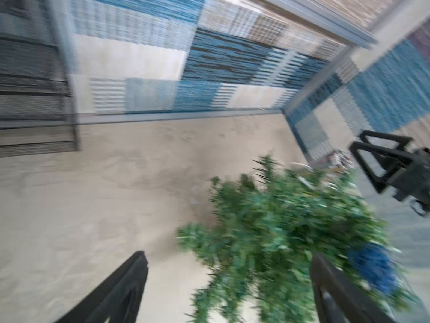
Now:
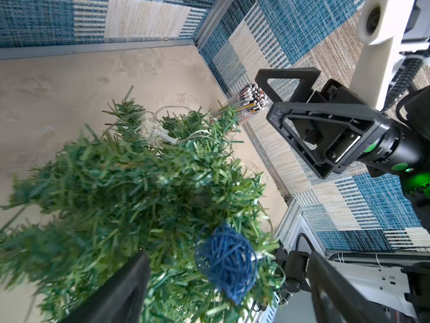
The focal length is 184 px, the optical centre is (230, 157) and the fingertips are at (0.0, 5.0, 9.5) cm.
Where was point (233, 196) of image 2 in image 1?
[370, 226]
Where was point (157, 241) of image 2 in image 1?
[310, 247]
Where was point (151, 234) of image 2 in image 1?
[303, 241]
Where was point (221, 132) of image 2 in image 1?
[341, 186]
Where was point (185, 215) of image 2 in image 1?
[325, 236]
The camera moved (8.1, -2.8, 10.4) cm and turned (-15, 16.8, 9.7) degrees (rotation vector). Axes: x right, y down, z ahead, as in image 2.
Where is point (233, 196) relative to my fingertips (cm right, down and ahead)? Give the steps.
Same point in image 1: (370, 226)
Lens distortion: small
Without the rotation = (370, 226) rotated by (15, -16.8, -9.7) degrees = (299, 153)
Disparity in x = 299 - 233 = 66 px
Pixels from centre = 299 - 230 = 69 px
Depth = (focal length × move right - pixels from centre × move ahead) / disparity = (184 × 8.1 - 69 × 10.4) / 66 = (1490.4 - 717.6) / 66 = 772.8 / 66 = 11.7 cm
Right of the camera ≈ 0.2 cm
Down from the camera ≈ 2.3 cm
Offset = (right, down, depth) - fingertips = (0.2, 2.3, 11.7) - (0.0, 5.0, 9.5) = (0.2, -2.7, 2.2) cm
If I closed now, would that point be between the fingertips? no
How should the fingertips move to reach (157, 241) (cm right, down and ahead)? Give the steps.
Same point in image 1: (310, 247)
Lens distortion: small
Without the rotation = (310, 247) rotated by (15, -16.8, -9.7) degrees = (256, 180)
Disparity in x = 256 - 157 = 99 px
Pixels from centre = 256 - 230 = 26 px
Depth = (focal length × move right - pixels from centre × move ahead) / disparity = (184 × 8.1 - 26 × 10.4) / 99 = (1490.4 - 270.4) / 99 = 1220 / 99 = 12.3 cm
Right of the camera ≈ -4.8 cm
Down from the camera ≈ 5.3 cm
Offset = (right, down, depth) - fingertips = (-4.8, 5.3, 12.3) - (0.0, 5.0, 9.5) = (-4.8, 0.3, 2.8) cm
If I closed now, would that point be between the fingertips? no
